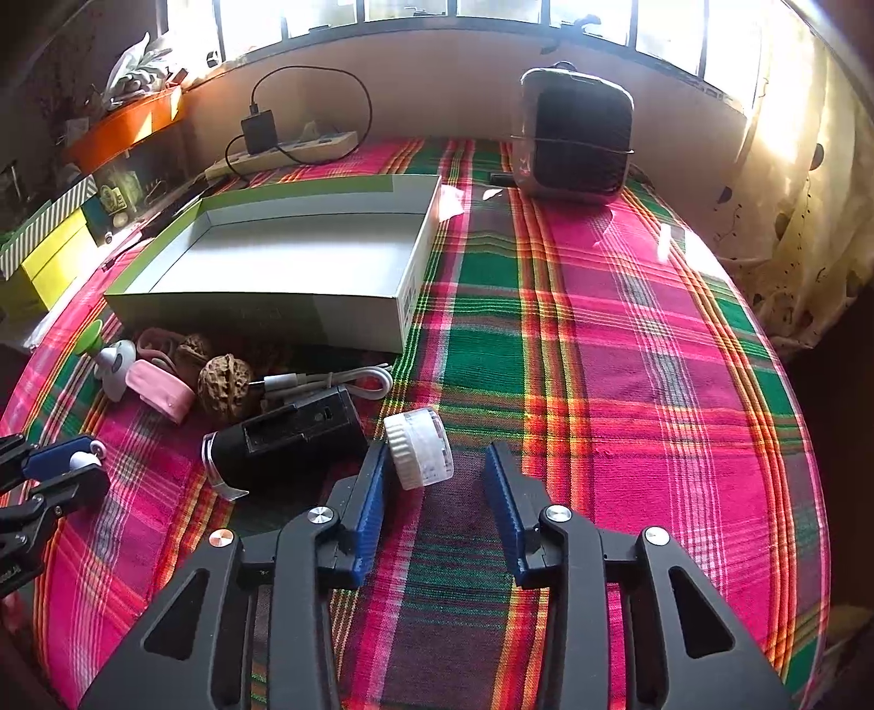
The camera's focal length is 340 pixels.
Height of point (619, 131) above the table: 3.4 in
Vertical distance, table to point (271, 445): 0.8 in
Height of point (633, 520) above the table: 0.0 in
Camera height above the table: 4.8 in
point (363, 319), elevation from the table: 0.9 in
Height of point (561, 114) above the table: 3.5 in
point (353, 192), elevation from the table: 0.9 in
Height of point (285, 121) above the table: 2.3 in
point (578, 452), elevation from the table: 0.0 in
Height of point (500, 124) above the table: 1.1 in
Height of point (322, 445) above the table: 0.6 in
